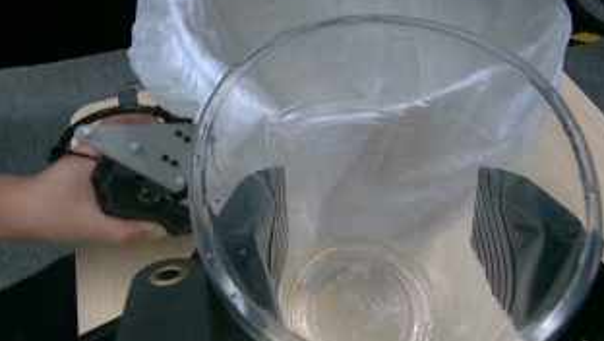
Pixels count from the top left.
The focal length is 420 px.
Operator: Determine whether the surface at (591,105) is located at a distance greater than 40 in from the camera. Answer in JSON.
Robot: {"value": false}
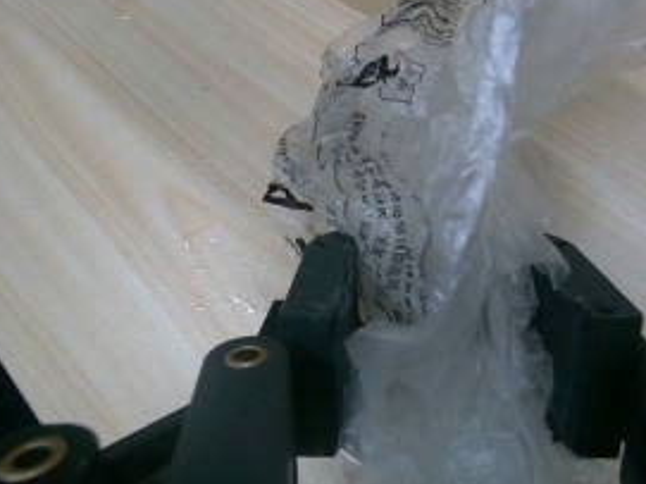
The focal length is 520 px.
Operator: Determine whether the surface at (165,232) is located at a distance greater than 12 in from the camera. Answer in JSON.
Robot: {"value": false}
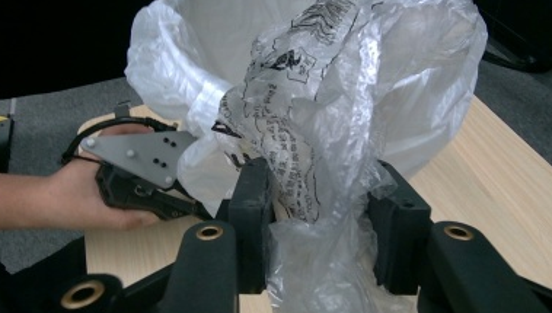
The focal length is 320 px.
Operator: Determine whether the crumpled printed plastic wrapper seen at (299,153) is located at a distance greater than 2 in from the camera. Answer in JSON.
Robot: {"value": true}
